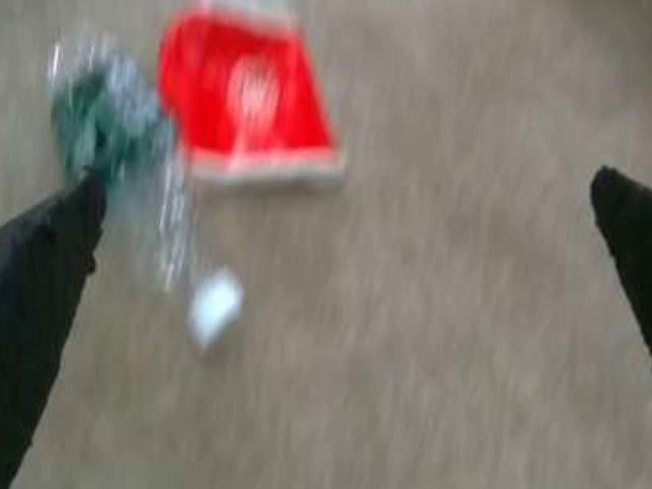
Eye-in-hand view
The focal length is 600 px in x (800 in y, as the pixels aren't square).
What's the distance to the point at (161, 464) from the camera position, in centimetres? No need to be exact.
32 cm
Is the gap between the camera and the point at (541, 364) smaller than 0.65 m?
Yes
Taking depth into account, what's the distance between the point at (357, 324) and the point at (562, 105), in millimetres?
379 mm
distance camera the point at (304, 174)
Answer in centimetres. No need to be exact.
45 cm
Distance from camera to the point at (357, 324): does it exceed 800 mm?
No
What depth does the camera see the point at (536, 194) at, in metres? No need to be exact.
0.56 m
